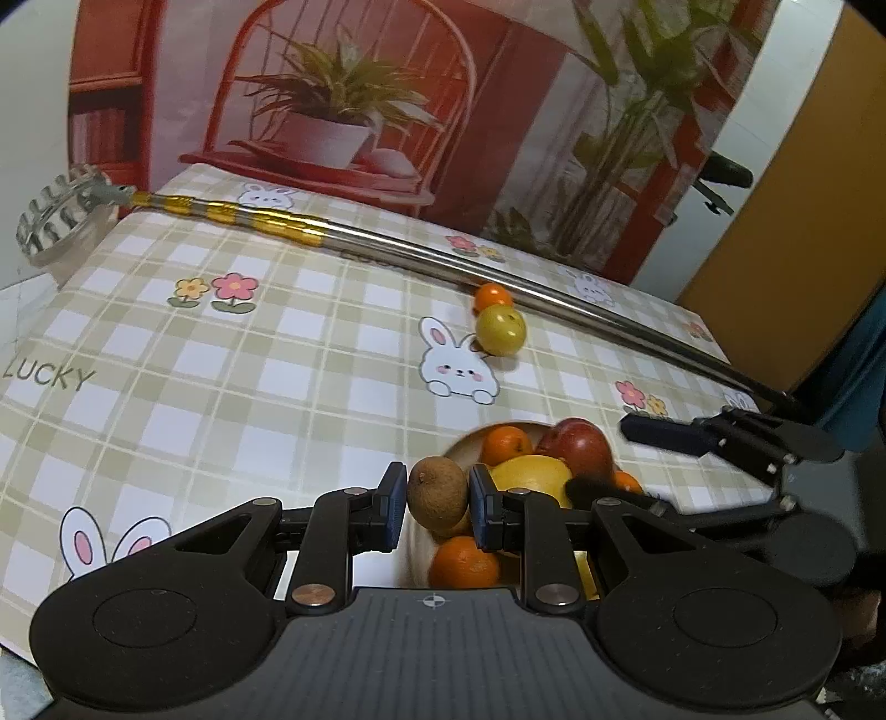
Moving the brown kiwi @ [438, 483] horizontally to reach the red apple: right or left?
Answer:
Right.
Hey, quick question: would the yellow-green fruit @ [499, 323] be too wide for the gripper if the fingers open to 20 millimeters?
Answer:
Yes.
Compared to the yellow-green fruit @ [499, 323], which way vertically is the red apple in the image, down or up?
Answer:
Down.
Where is the orange @ [503, 443] vertically in the frame compared to the yellow-green fruit @ [499, 323], up or down?
Answer:
Down.
